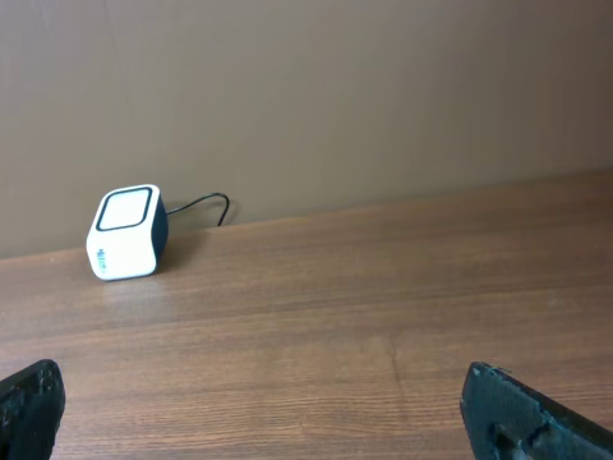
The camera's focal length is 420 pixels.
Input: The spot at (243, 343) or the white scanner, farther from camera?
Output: I'd go with the white scanner.
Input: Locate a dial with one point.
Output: I can't find the dial in this picture.
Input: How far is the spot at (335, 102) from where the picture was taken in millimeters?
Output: About 577mm from the camera.
